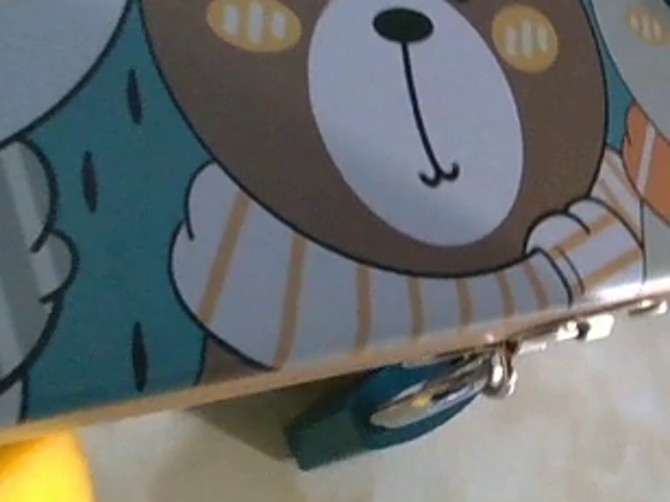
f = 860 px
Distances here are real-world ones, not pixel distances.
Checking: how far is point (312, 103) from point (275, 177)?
8 mm

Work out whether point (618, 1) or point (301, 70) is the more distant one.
point (618, 1)

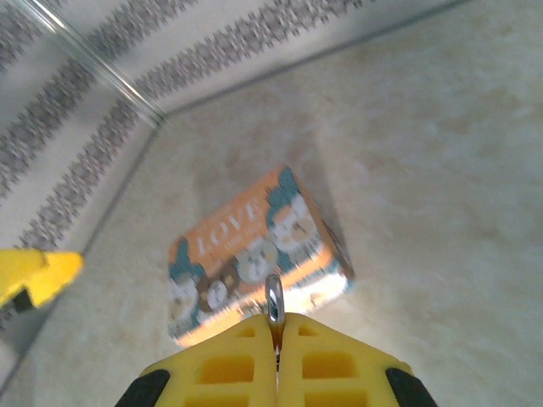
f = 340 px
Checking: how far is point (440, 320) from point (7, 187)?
789 mm

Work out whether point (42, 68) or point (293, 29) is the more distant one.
point (42, 68)

